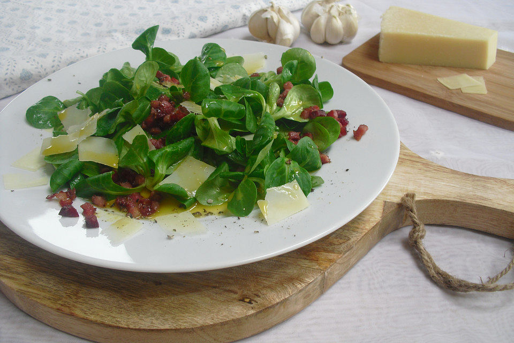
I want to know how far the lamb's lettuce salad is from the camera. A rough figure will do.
About 43 centimeters.

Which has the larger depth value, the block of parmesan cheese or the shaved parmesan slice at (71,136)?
The block of parmesan cheese, I'd say.

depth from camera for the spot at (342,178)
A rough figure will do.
Around 41 centimeters.

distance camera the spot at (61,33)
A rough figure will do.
66 centimeters or so.

